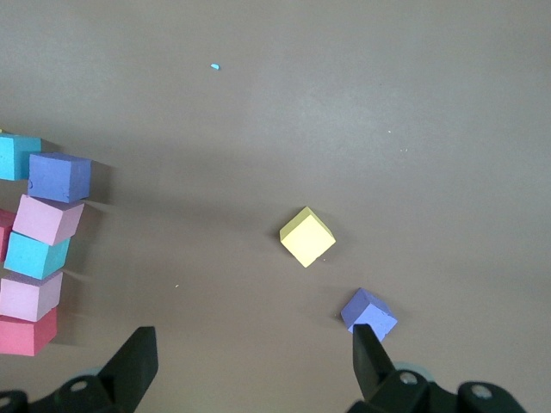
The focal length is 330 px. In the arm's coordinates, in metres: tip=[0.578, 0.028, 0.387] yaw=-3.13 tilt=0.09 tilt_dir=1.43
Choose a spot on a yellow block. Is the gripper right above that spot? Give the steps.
Yellow block: pixel (306, 237)
Going straight down, the gripper lands at: (271, 195)
Offset right in the picture ≈ 0.054 m
Offset up in the picture ≈ -0.054 m
Picture right, in the arm's axes = (cos(yaw), sin(yaw)) = (cos(-3.13), sin(-3.13)) = (-1.000, -0.012)
Picture up, in the arm's axes = (-sin(yaw), cos(yaw)) = (0.012, -1.000)
Move = offset right × picture right + offset up × picture up = 0.054 × (-1.000, -0.012) + (-0.054) × (0.012, -1.000) = (-0.055, 0.053) m
New position = tip + move = (0.578, 0.028) + (-0.055, 0.053) = (0.523, 0.081) m
Distance to move = √((-0.055)² + 0.053²) = 0.076 m
Lined up (within 0.02 m)? 0.076 ≥ 0.02, so no
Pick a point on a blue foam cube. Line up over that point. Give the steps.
Blue foam cube: pixel (366, 309)
Going straight down, the gripper lands at: (271, 195)
Offset right in the picture ≈ 0.150 m
Offset up in the picture ≈ -0.176 m
Picture right, in the arm's axes = (cos(yaw), sin(yaw)) = (cos(-3.13), sin(-3.13)) = (-1.000, -0.012)
Picture up, in the arm's axes = (-sin(yaw), cos(yaw)) = (0.012, -1.000)
Move = offset right × picture right + offset up × picture up = 0.150 × (-1.000, -0.012) + (-0.176) × (0.012, -1.000) = (-0.152, 0.174) m
New position = tip + move = (0.578, 0.028) + (-0.152, 0.174) = (0.426, 0.202) m
Distance to move = √((-0.152)² + 0.174²) = 0.231 m
Lined up before the move (within 0.02 m)? 0.231 ≥ 0.02, so no
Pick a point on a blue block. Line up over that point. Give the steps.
Blue block: pixel (60, 175)
Going straight down, the gripper lands at: (271, 195)
Offset right in the picture ≈ -0.303 m
Offset up in the picture ≈ 0.045 m
Picture right, in the arm's axes = (cos(yaw), sin(yaw)) = (cos(-3.13), sin(-3.13)) = (-1.000, -0.012)
Picture up, in the arm's axes = (-sin(yaw), cos(yaw)) = (0.012, -1.000)
Move = offset right × picture right + offset up × picture up = -0.303 × (-1.000, -0.012) + 0.045 × (0.012, -1.000) = (0.304, -0.041) m
New position = tip + move = (0.578, 0.028) + (0.304, -0.041) = (0.882, -0.013) m
Distance to move = √(0.304² + (-0.041)²) = 0.307 m
Lined up before the move (within 0.02 m)? 0.307 ≥ 0.02, so no
